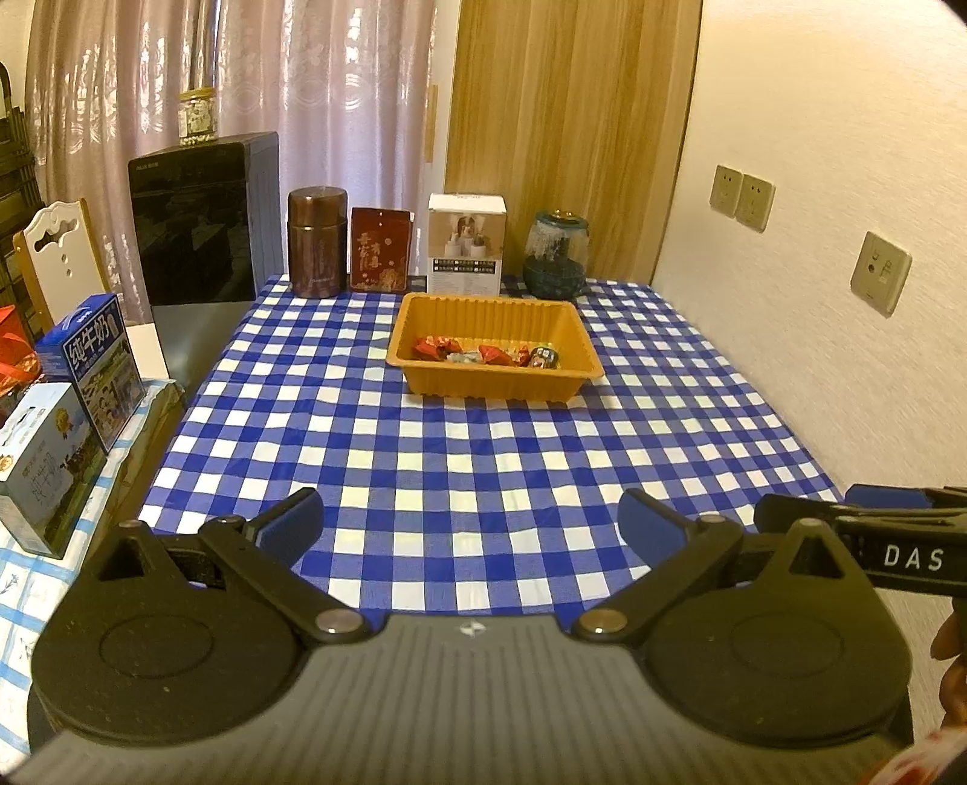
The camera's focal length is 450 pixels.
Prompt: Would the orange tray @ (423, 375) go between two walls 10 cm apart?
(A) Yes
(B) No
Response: (B) No

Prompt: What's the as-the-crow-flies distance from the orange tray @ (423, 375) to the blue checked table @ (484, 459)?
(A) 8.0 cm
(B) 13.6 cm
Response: (B) 13.6 cm

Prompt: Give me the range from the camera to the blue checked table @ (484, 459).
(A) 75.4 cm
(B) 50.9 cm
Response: (B) 50.9 cm

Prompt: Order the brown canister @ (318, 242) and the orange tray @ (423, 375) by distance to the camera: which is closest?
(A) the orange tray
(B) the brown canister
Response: (A) the orange tray

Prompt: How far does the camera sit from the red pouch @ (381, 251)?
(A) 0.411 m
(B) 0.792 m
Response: (B) 0.792 m

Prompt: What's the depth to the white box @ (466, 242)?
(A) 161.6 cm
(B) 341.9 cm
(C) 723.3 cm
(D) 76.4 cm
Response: (D) 76.4 cm

